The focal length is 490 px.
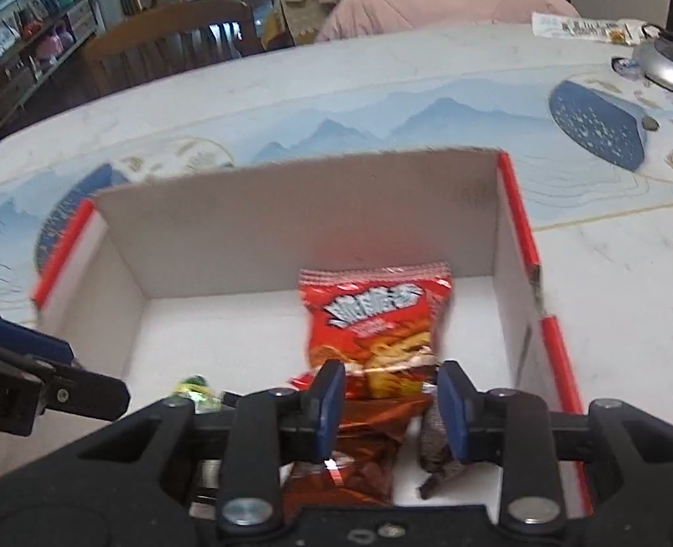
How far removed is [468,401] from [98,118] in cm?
74.2

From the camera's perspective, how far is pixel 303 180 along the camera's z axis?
0.293m

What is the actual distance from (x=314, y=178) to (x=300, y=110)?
11.52 inches

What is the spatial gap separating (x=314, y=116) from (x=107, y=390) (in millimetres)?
426

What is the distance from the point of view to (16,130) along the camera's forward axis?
2602 mm

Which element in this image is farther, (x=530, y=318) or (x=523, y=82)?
(x=523, y=82)

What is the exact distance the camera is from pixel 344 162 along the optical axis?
0.926ft

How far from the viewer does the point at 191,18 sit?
1.001 meters

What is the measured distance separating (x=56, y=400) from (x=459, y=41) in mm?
673

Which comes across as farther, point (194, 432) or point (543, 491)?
point (194, 432)

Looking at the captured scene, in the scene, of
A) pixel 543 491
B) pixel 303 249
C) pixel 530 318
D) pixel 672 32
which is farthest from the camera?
pixel 672 32

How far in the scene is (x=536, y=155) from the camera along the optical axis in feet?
1.403

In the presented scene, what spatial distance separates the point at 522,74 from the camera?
21.36 inches

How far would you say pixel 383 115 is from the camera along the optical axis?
20.28 inches

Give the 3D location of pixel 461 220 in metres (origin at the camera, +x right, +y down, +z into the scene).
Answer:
(0.079, -0.034, 0.303)

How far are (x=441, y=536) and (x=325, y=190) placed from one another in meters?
0.258

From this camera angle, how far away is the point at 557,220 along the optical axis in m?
0.365

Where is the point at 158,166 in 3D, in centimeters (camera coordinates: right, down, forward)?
(-20.7, -12.0, 52.5)

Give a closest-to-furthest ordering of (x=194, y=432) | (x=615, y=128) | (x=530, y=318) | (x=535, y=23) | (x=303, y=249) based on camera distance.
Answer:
(x=194, y=432) < (x=530, y=318) < (x=303, y=249) < (x=615, y=128) < (x=535, y=23)

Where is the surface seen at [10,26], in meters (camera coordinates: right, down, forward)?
(-2.625, -1.860, 2.791)

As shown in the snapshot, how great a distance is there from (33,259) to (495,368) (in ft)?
1.532

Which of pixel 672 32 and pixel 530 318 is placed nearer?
pixel 530 318

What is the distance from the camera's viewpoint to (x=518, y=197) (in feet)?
0.764
